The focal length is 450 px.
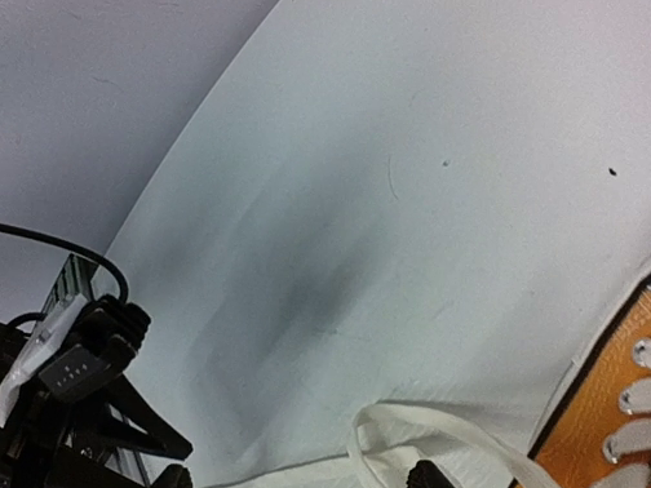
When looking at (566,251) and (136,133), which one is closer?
(566,251)

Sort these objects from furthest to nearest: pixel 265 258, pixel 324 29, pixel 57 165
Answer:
pixel 57 165
pixel 324 29
pixel 265 258

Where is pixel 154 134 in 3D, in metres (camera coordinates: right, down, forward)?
(-0.207, -0.134, 0.504)

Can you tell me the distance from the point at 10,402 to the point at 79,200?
386mm

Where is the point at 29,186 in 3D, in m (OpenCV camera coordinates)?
(-0.354, -0.072, 0.450)

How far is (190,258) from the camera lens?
0.387 meters

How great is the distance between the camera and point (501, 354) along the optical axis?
0.194 metres

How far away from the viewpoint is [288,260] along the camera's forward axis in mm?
306

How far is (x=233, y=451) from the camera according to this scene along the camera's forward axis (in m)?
0.273

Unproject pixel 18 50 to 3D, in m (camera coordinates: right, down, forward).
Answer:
(-0.326, -0.212, 0.369)

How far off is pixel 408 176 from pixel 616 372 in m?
0.170

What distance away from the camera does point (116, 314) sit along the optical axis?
0.158 metres

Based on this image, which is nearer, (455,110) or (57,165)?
(455,110)

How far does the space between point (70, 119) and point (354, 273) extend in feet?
1.272

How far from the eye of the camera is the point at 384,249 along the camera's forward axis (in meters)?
0.259

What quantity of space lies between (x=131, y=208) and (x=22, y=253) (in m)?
0.160

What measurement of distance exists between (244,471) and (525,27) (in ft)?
1.123

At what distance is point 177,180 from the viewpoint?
461mm

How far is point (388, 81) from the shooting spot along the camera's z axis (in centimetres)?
30.9

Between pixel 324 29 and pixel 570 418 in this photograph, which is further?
pixel 324 29

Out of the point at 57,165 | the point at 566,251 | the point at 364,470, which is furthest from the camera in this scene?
the point at 57,165

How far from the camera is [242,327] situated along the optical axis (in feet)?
1.020

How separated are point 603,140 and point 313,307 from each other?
195 millimetres
